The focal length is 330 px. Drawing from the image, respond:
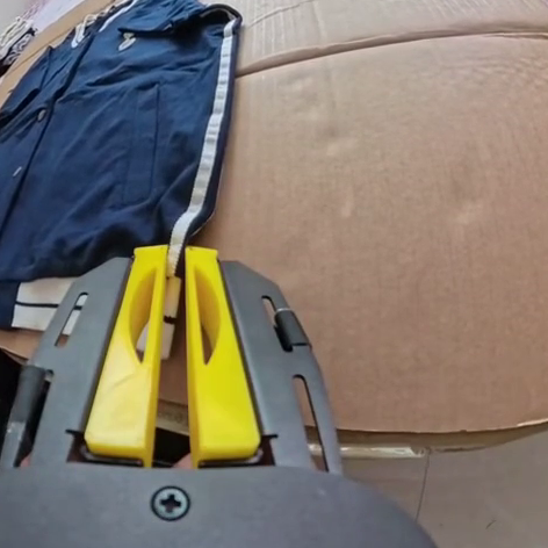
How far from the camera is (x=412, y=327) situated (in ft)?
0.719

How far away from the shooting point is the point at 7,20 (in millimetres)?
1490

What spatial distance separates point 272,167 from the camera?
0.291 m

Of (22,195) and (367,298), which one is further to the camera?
(22,195)

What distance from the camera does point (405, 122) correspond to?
0.878 ft

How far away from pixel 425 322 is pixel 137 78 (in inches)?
18.71

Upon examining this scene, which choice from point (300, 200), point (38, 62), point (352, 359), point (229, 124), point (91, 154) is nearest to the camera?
point (352, 359)

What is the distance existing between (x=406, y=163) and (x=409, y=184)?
2.0 centimetres

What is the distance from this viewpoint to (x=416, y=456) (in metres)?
0.195

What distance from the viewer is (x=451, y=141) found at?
9.83 inches

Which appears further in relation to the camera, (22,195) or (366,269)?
(22,195)

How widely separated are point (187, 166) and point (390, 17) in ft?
1.010

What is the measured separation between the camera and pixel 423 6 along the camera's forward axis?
309 mm

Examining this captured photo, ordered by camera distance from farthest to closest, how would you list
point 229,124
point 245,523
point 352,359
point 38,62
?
point 38,62 > point 229,124 > point 352,359 > point 245,523

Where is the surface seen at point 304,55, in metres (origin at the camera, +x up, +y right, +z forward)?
(0.247, 0.050, 0.334)

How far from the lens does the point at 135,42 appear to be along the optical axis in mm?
481

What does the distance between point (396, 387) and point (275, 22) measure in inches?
17.65

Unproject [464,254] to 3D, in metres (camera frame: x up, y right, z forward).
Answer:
(0.011, 0.139, 0.222)

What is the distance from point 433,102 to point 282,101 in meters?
0.149

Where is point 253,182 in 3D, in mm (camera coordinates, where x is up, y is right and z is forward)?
(82, -16, 291)

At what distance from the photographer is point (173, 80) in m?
0.370

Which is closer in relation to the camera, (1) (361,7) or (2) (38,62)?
(1) (361,7)

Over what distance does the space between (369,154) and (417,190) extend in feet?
0.168
